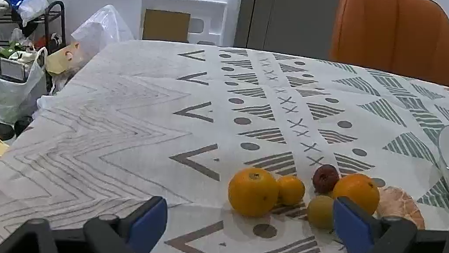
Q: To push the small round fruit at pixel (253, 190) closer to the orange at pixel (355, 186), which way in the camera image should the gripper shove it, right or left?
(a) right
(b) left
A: (a)
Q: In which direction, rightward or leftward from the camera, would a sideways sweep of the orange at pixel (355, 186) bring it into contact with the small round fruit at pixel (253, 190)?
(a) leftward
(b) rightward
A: (a)
